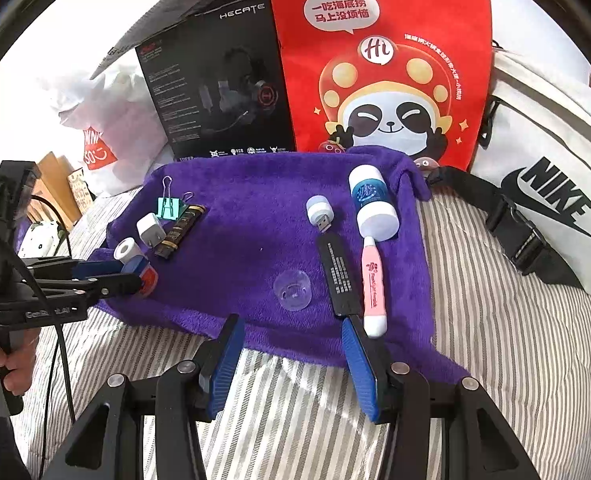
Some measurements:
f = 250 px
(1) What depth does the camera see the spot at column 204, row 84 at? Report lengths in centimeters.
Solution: 26.0 cm, roughly.
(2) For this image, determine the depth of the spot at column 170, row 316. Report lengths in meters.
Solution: Looks like 0.154 m.
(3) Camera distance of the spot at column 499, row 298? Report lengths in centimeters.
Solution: It's about 15.9 cm away.
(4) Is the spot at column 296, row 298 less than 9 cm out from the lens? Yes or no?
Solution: no
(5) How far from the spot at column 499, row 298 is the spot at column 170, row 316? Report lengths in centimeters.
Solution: Somewhere around 27.4 cm.
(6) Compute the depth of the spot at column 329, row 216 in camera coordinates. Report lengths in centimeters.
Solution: About 22.3 cm from the camera.
